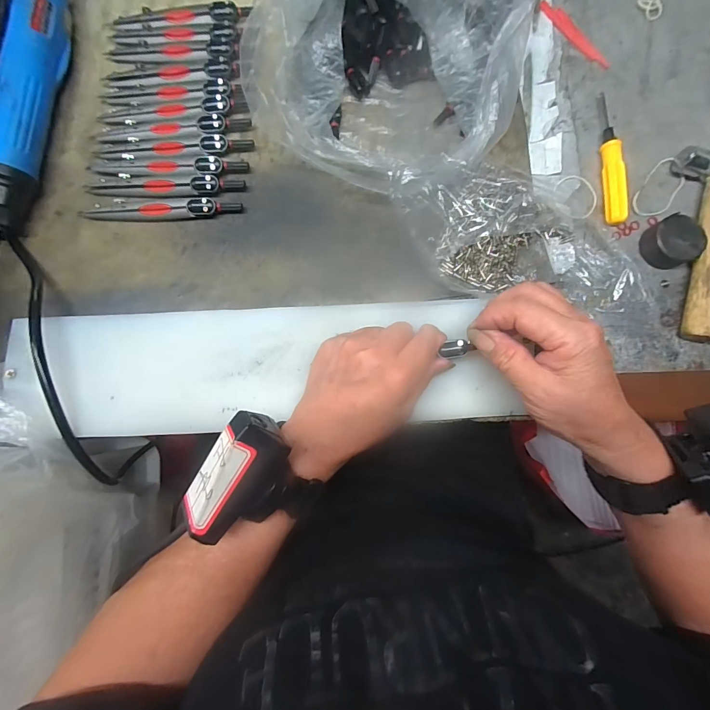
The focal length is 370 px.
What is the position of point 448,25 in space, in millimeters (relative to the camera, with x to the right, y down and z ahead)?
(75, -263, 298)

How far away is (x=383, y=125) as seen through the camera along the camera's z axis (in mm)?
323

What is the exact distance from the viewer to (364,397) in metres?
0.232

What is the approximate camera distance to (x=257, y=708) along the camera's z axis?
0.158 metres

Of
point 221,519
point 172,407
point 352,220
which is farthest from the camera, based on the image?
point 352,220

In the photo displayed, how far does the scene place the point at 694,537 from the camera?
0.223 metres

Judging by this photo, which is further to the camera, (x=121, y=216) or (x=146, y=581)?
(x=121, y=216)

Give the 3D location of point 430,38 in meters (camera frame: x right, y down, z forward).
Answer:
(0.062, -0.261, 0.307)

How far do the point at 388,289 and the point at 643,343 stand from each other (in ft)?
0.691

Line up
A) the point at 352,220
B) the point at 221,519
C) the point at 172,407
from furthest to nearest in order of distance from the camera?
the point at 352,220, the point at 172,407, the point at 221,519

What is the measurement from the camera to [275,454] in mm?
204

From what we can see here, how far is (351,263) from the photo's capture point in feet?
1.014

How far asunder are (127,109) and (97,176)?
6.1cm

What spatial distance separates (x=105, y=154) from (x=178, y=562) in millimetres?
320

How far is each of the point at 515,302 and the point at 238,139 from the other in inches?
10.47

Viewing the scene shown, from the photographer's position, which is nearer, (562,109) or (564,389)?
(564,389)

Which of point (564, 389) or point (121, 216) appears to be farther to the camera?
point (121, 216)

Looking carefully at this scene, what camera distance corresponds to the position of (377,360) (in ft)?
0.753

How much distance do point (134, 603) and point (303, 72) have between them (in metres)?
0.381

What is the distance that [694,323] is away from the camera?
0.950 feet

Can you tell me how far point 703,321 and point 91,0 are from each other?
22.92 inches

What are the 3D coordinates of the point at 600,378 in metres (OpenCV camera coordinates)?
(0.139, 0.013, 0.211)

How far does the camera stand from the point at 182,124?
31.0 cm
